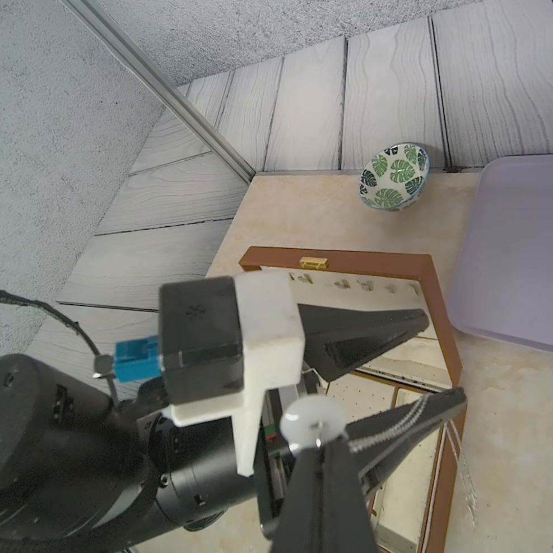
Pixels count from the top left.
<question>Test: the leaf-patterned bowl at <398, 168> width greater than 50 millimetres?</question>
<answer>Yes.</answer>
<question>Which one is more distant from the lens: the lilac tray at <548, 208> or the leaf-patterned bowl at <398, 168>?</question>
<answer>leaf-patterned bowl</answer>
